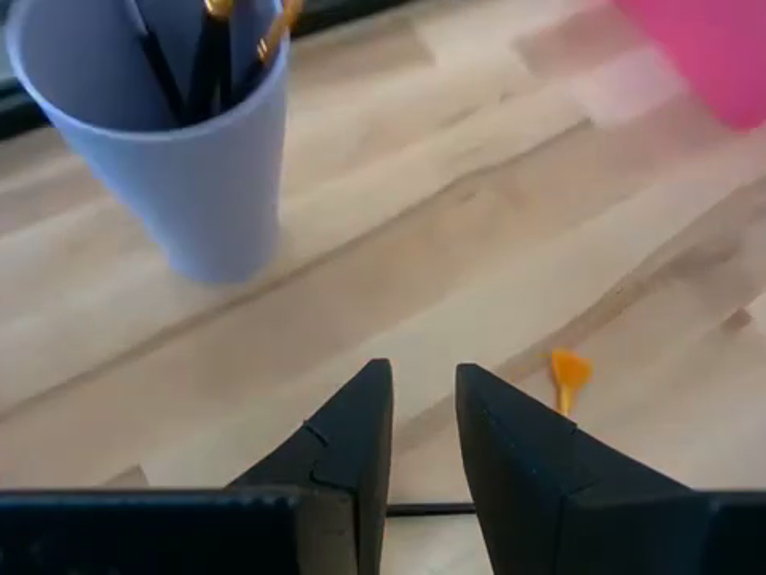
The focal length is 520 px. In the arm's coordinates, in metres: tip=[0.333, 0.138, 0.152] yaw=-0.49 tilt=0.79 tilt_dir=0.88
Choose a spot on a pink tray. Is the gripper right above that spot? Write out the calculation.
Pink tray: pixel (758, 50)
Going straight down, the gripper lands at: (341, 457)
Gap right in the image ≈ 0.293 m
Gap up in the image ≈ 0.283 m
Image right, in the arm's axes = (cos(yaw), sin(yaw)) = (cos(-0.49), sin(-0.49)) = (0.882, -0.471)
Image up, in the arm's axes = (-sin(yaw), cos(yaw)) = (0.471, 0.882)
Move = gap right · image right + gap up · image up = 0.293 · (0.882, -0.471) + 0.283 · (0.471, 0.882) = (0.392, 0.112) m
Target = tip + move = (0.333, 0.138) + (0.392, 0.112) = (0.725, 0.250) m
Length of the move = √(0.392² + 0.112²) = 0.408 m
Lined up (within 0.02 m)? 0.408 ≥ 0.02, so no
